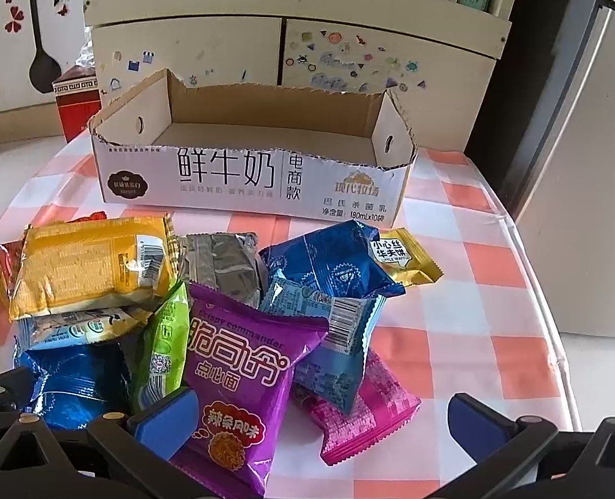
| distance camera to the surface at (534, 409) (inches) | 9.1 |
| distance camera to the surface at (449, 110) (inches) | 18.7 |
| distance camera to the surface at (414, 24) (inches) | 15.8 |
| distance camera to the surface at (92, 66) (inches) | 26.0 |
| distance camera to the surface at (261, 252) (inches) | 12.0 |
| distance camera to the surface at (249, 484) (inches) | 6.9 |
